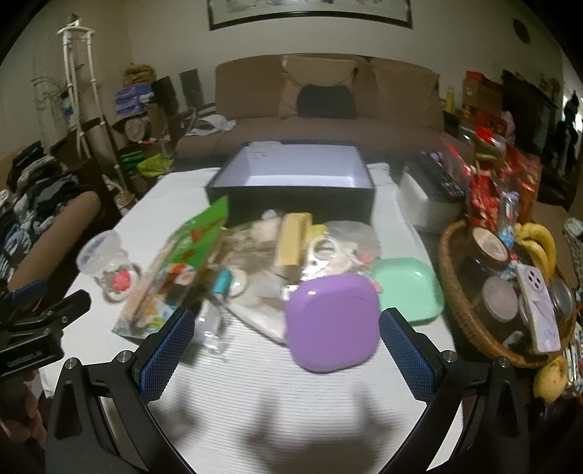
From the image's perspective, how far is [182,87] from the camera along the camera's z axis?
143.9cm

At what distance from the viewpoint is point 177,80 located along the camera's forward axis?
4.637ft

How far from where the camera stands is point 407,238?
43.3cm

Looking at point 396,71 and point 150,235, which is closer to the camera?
point 150,235

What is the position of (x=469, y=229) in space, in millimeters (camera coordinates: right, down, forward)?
(365, -25, 338)

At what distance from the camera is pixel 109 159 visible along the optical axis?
1.150 meters

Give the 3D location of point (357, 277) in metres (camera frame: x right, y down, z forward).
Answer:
(0.087, 0.044, 0.264)

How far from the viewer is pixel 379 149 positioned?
3.344ft

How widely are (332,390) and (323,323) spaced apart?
0.098 m

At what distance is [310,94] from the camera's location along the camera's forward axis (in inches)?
48.86

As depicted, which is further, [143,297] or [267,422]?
[143,297]

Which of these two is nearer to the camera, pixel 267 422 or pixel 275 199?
pixel 267 422

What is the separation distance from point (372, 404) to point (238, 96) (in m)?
1.843

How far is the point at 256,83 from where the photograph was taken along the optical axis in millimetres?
1340

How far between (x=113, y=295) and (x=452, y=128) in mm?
1972

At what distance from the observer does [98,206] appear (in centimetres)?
80.4

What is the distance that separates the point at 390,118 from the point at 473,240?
55.63 inches

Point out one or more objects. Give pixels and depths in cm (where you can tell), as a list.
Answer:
- wicker basket [459,310]: 23.6 cm
- mint green dish [407,291]: 33.7 cm
- black box [291,182]
- brown sofa [249,94]: 139.7 cm
- purple square lid [331,321]: 24.8 cm
